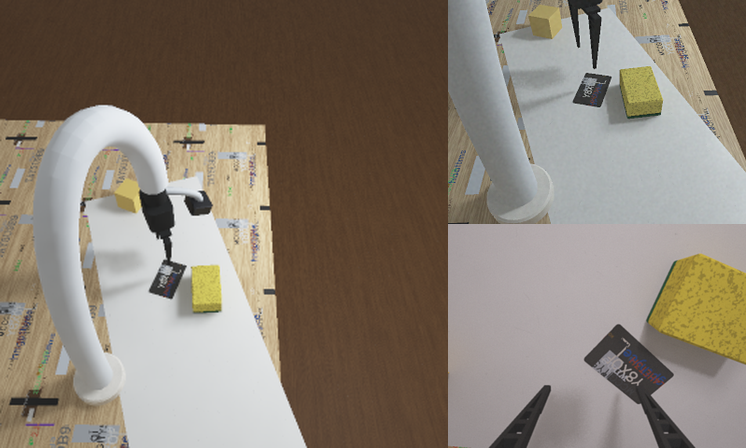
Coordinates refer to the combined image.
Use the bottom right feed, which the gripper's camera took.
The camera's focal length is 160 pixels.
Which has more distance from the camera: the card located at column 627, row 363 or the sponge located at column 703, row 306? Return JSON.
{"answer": "card"}

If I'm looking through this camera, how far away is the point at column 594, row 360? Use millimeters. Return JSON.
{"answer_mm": 171}

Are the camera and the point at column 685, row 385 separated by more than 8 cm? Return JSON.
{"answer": true}

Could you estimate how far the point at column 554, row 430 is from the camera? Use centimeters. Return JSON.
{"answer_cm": 20}

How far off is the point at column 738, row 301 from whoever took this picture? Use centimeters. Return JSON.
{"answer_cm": 12}

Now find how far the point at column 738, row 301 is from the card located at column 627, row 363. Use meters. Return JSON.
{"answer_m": 0.10}

